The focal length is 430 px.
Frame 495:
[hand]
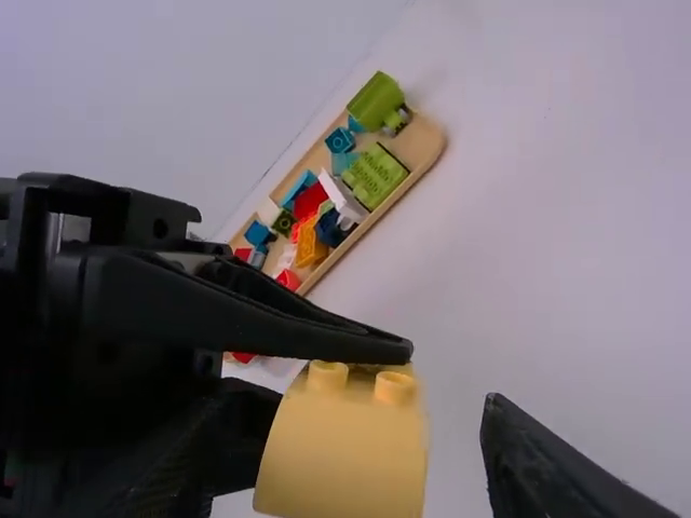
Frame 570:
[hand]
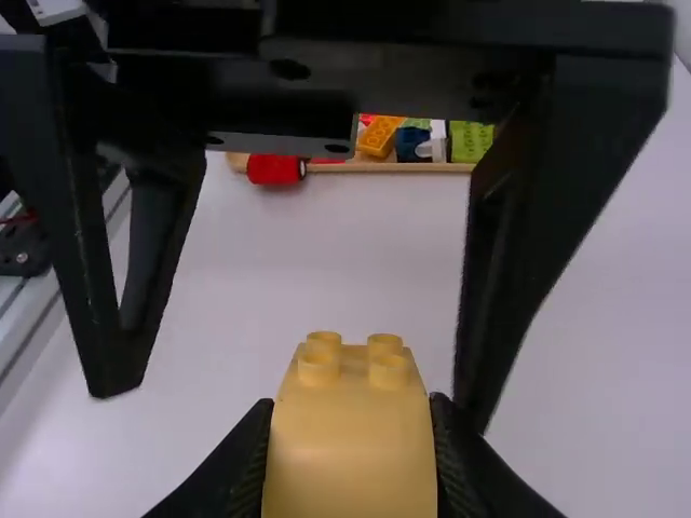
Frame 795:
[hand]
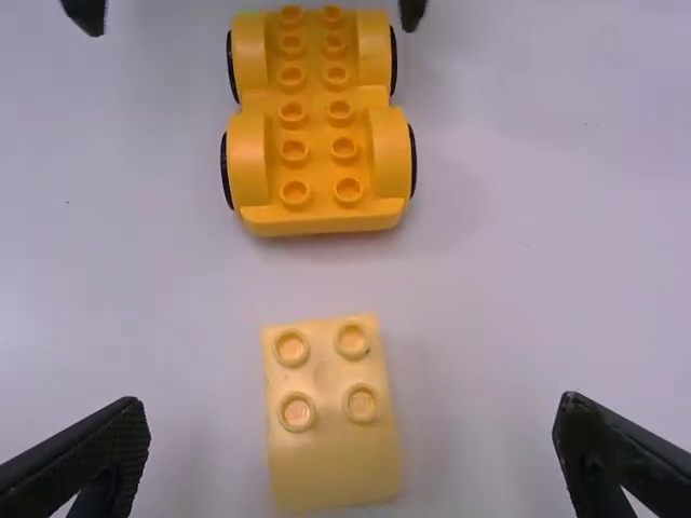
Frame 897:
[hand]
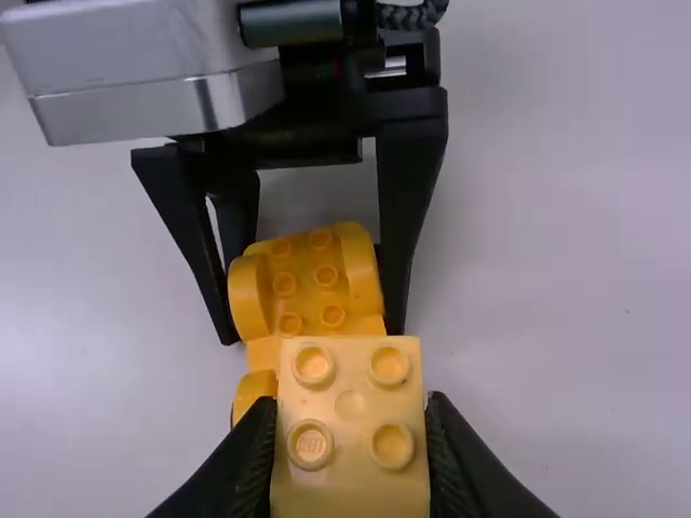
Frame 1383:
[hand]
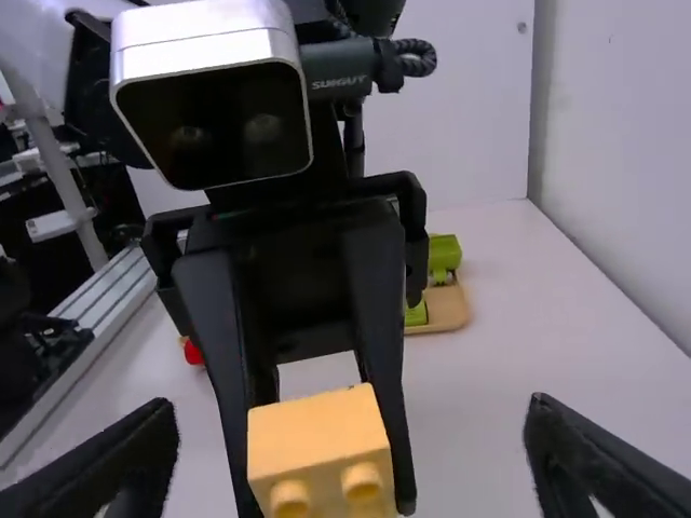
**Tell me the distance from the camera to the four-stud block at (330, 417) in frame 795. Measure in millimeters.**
105 mm

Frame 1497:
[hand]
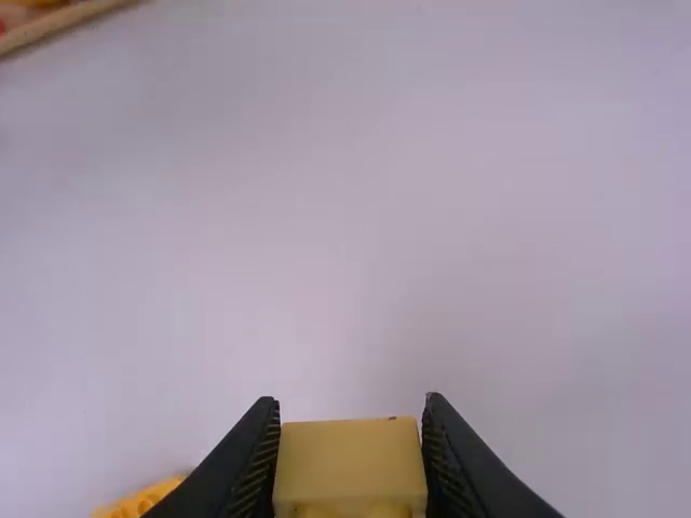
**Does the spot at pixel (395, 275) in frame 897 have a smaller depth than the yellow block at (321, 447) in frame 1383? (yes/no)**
no

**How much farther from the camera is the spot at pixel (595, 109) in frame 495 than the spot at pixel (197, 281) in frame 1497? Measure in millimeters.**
82 mm

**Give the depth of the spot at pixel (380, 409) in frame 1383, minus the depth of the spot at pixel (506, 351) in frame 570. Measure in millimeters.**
25 mm

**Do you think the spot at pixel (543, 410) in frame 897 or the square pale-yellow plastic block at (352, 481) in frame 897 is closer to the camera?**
the square pale-yellow plastic block at (352, 481) in frame 897

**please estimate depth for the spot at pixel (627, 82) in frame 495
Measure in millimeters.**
315 mm

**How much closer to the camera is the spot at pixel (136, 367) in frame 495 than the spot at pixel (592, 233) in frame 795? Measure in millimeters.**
29 mm

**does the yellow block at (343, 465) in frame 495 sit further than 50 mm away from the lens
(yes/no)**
yes

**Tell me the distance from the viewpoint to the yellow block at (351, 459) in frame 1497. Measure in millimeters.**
88 mm

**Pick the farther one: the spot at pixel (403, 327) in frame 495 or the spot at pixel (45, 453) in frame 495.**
the spot at pixel (403, 327) in frame 495

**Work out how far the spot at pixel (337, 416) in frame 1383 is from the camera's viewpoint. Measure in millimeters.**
100 mm

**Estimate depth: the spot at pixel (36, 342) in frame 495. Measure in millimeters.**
102 mm

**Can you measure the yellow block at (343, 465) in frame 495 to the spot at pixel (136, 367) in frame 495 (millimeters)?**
75 mm

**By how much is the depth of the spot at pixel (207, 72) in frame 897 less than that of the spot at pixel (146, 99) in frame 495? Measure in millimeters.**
634 mm

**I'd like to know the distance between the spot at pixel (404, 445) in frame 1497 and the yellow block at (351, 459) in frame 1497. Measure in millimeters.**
12 mm

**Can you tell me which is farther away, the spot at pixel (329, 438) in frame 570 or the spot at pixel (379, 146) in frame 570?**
the spot at pixel (379, 146) in frame 570

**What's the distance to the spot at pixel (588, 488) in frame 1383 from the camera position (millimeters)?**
71 mm

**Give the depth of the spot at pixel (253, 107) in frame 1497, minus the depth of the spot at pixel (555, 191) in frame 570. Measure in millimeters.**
192 mm

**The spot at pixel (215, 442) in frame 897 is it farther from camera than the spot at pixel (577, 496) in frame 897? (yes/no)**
yes

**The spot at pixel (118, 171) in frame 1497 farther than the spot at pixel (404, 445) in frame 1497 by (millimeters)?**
175 mm

